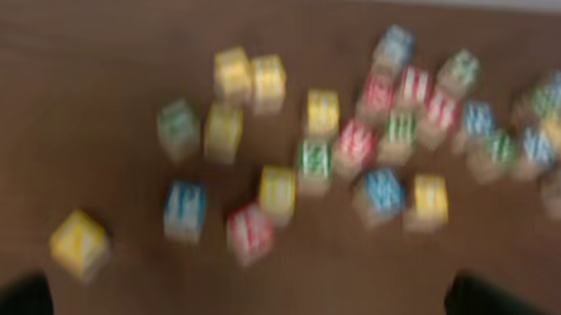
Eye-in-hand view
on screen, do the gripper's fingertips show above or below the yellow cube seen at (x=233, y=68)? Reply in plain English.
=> In the image, the gripper's fingertips are below the yellow cube seen at (x=233, y=68).
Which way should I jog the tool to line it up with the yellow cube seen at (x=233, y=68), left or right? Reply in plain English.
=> Left.
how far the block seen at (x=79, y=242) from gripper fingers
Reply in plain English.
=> I'd put it at 10 inches.
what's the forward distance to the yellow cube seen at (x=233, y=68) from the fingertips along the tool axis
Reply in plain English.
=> The yellow cube seen at (x=233, y=68): 13 inches.
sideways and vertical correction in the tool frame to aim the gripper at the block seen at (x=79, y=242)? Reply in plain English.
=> Go 5 inches to the left and 5 inches down.
